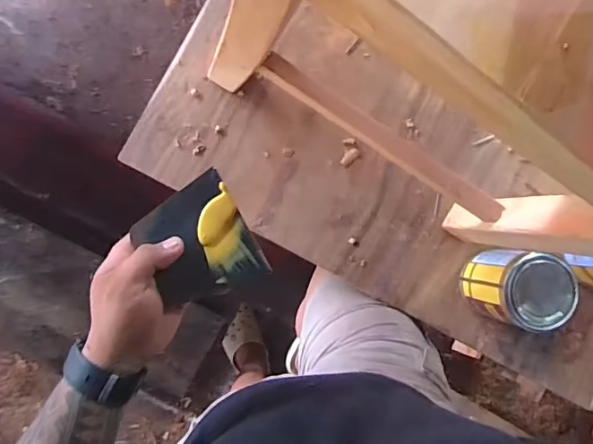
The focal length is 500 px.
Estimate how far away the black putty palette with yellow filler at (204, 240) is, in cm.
45.5
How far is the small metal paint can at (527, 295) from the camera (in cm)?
71.1
